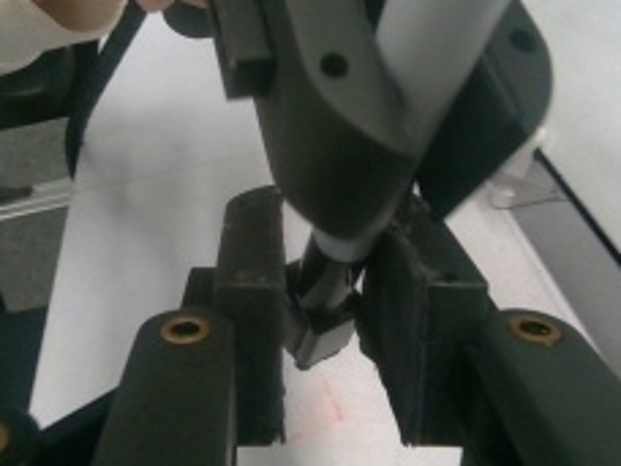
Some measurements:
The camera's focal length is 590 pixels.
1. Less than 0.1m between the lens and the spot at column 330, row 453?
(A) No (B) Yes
A
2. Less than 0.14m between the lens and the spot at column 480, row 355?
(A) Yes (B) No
A
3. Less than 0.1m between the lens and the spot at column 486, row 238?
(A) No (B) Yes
A
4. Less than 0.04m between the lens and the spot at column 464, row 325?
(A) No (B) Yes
A
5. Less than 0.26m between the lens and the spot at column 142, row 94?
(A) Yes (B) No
B
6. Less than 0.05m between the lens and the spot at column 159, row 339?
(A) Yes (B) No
B
